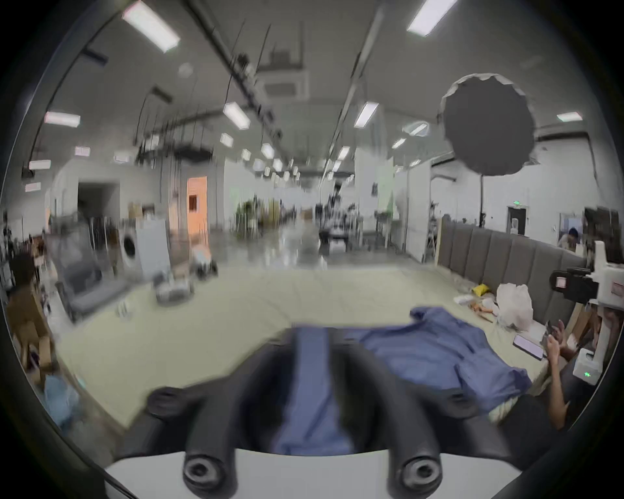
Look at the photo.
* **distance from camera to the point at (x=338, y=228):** 14.9 feet
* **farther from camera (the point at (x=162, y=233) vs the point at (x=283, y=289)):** the point at (x=162, y=233)
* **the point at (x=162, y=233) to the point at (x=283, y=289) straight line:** 7.9 feet
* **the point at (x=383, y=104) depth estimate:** 16.7 feet
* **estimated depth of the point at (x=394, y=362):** 1.3 feet
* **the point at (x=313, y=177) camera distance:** 24.9 feet
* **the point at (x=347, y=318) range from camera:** 2.1 feet
